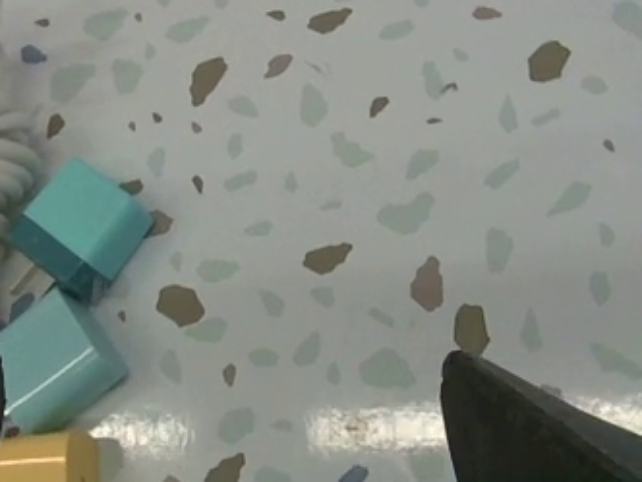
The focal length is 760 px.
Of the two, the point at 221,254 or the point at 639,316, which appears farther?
the point at 221,254

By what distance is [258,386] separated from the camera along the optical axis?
0.29 meters

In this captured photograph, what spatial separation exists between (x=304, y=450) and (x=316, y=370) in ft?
0.10

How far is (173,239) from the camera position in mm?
313

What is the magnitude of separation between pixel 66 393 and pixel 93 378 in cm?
1.2

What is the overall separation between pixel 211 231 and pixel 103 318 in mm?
57

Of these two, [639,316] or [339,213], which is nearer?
[639,316]

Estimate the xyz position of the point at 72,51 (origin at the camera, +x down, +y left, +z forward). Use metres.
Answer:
(-0.090, 0.118, 0.353)

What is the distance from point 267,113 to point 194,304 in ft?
0.29

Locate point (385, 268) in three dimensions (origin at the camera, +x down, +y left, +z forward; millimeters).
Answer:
(11, -24, 296)

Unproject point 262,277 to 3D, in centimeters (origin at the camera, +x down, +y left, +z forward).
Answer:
(1.5, 2.4, 30.2)

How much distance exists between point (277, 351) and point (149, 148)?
0.354ft

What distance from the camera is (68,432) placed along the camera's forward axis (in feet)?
0.88

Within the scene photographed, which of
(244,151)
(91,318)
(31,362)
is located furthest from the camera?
(244,151)

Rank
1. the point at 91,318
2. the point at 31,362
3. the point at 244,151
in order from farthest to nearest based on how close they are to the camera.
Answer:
1. the point at 244,151
2. the point at 91,318
3. the point at 31,362

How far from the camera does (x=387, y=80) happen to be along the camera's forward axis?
32.2 centimetres

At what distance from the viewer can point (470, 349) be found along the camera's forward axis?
0.923ft

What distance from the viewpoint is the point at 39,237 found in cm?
29.2

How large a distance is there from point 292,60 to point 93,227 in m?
0.11

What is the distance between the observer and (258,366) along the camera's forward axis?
290 mm

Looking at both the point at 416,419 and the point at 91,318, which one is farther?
the point at 91,318

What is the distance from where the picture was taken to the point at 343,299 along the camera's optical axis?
29.4 centimetres

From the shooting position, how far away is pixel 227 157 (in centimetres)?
32.2
